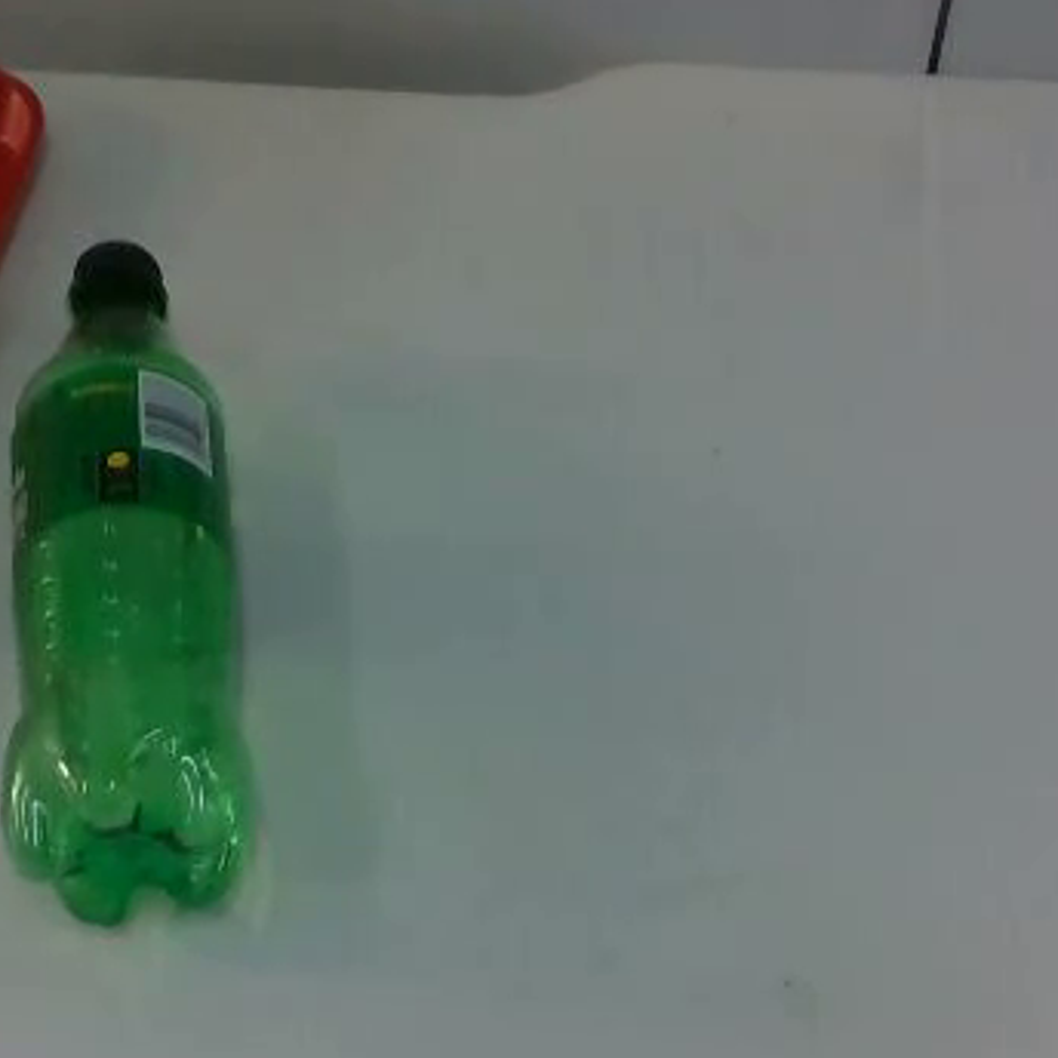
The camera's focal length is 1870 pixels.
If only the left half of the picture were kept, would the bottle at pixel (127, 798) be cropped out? No.
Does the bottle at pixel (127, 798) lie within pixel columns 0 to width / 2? Yes.
